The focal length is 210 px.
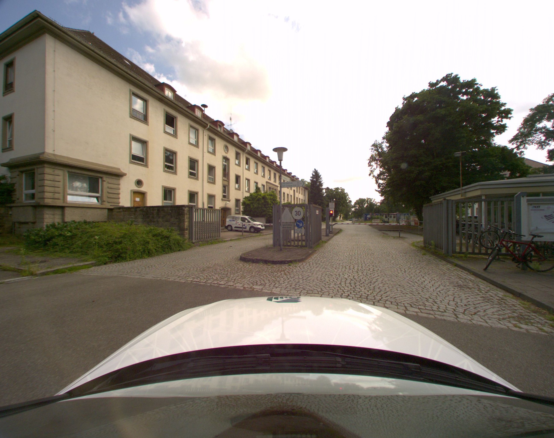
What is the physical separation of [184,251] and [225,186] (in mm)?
20178

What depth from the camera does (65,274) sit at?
6.48 m

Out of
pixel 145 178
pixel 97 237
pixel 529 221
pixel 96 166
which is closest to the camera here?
pixel 529 221

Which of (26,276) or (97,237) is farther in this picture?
(97,237)

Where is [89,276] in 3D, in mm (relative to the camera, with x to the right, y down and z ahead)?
(-5583, 1692, 6028)

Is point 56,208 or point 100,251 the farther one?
point 56,208

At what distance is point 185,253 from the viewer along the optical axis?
9.71 meters

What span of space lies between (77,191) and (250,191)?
73.3 feet

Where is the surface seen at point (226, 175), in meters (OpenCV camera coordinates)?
(-7.36, -5.62, 28.27)

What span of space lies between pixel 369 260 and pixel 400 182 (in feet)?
70.8

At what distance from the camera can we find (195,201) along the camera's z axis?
2262 cm

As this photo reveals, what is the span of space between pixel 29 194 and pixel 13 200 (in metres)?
1.09

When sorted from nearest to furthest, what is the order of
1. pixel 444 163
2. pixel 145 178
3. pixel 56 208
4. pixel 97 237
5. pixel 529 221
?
pixel 529 221, pixel 97 237, pixel 56 208, pixel 145 178, pixel 444 163

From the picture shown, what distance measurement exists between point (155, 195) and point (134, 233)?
32.0 ft

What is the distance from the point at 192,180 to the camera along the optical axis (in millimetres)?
21936

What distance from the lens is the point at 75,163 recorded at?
498 inches

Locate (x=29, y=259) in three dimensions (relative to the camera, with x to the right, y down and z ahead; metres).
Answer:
(-9.55, 1.58, 7.89)

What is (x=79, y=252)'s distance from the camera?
876 cm

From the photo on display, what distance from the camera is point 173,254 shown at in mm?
9786

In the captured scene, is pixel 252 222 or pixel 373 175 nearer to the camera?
pixel 252 222

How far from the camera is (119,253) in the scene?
8.43m

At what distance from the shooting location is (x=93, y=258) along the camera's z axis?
799 centimetres

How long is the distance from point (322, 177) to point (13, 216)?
66937mm
